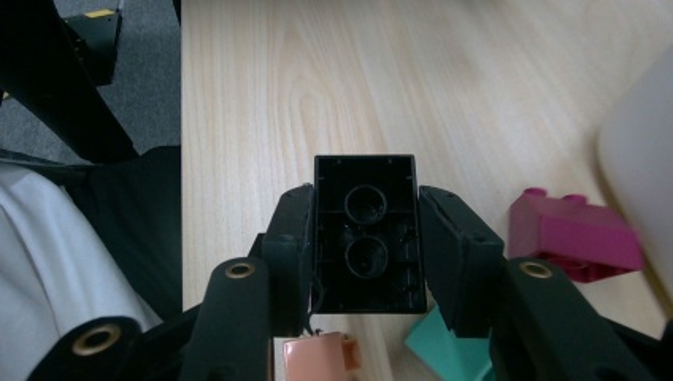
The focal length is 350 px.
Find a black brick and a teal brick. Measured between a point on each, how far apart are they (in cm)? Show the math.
Black brick: pixel (365, 230), depth ~ 10.4 cm
Teal brick: pixel (443, 342), depth ~ 11.5 cm
Gap across the image ~ 4.7 cm
Depth gap = 11.5 - 10.4 = 1.1 cm
Total distance = sqrt(gap across the image**2 + depth gap**2) = sqrt(4.7**2 + 1.1**2) = 4.8 cm
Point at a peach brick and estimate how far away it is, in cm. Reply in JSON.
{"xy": [318, 354], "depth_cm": 10.9}
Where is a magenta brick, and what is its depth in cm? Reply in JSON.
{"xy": [573, 235], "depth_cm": 11.7}
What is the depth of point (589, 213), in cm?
12.6
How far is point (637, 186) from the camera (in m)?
0.129
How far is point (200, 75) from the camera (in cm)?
20.4
